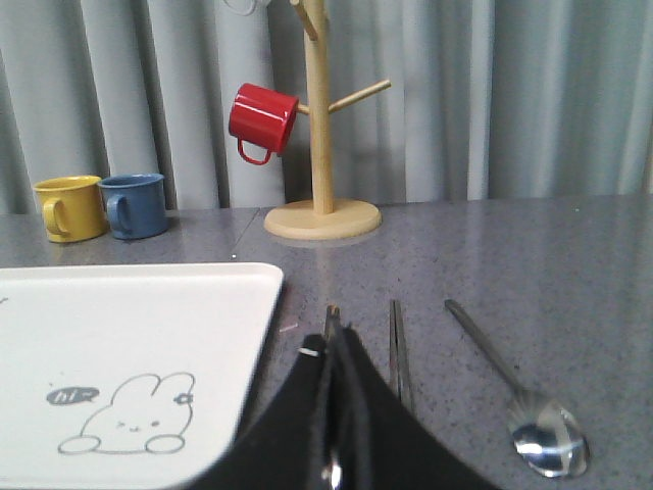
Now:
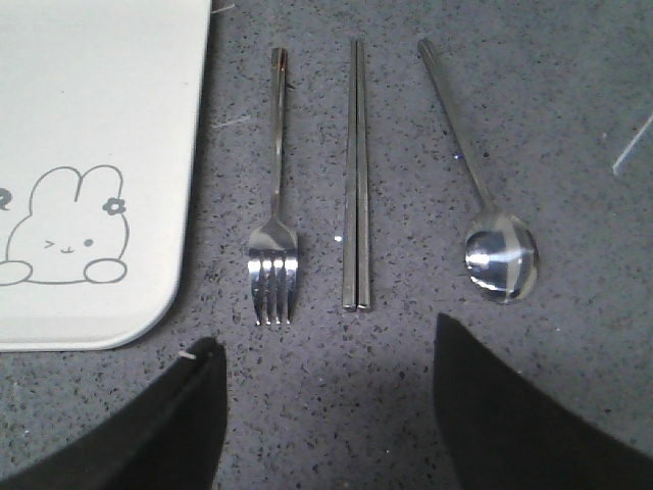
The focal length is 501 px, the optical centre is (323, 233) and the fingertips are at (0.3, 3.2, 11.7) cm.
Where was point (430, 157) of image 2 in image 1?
[465, 369]
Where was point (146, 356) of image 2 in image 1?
out of view
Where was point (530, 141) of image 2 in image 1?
[555, 358]
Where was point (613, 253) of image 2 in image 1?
out of view
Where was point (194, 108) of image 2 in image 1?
[261, 339]
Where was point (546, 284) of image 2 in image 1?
[601, 463]
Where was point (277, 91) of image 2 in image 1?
[330, 329]
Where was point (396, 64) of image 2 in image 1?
[428, 314]
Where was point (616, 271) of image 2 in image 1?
out of view
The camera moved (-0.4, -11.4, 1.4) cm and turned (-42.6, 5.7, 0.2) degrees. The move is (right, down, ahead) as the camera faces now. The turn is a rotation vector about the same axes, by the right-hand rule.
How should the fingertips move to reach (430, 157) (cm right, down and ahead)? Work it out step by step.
In image 1: (465, 369)
Lens distortion: small
Without the rotation = (465, 369) rotated by (42.6, -5.7, -0.2) degrees = (420, -26)
Shift in y = -26 - 157 = -183 px
Pixels from centre = -26 - 233 = -259 px
Depth = (focal length * move down - pixels from centre * move ahead) / shift = (501 * (-11.4) - (-259) * 1.4) / (-183) = (-5711.4 - (-362.6)) / (-183) = -5348.8 / (-183) = 29.2 cm
Right of the camera = (x - centre x) * depth / focal length = (430 - 323) * 29.2 / 501 = 6.2 cm
Down from the camera = (y - centre y) * depth / focal length = (157 - 233) * 29.2 / 501 = -4.4 cm
Offset = (right, down, depth) - fingertips = (6.2, -4.4, 29.2) - (0.3, 3.2, 11.7) = (5.9, -7.6, 17.5) cm
If I closed now, would that point be between the fingertips? no
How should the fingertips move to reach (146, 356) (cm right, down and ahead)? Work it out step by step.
In image 1: out of view, so can't triangulate
Depth: about 23.2 cm
Right of the camera = (x - centre x) * depth / focal length = (146 - 323) * 23.2 / 501 = -8.2 cm
Down from the camera = (y - centre y) * depth / focal length = (356 - 233) * 23.2 / 501 = 5.7 cm
Offset = (right, down, depth) - fingertips = (-8.2, 5.7, 23.2) - (0.3, 3.2, 11.7) = (-8.5, 2.5, 11.5) cm
If I closed now, would that point be between the fingertips? no
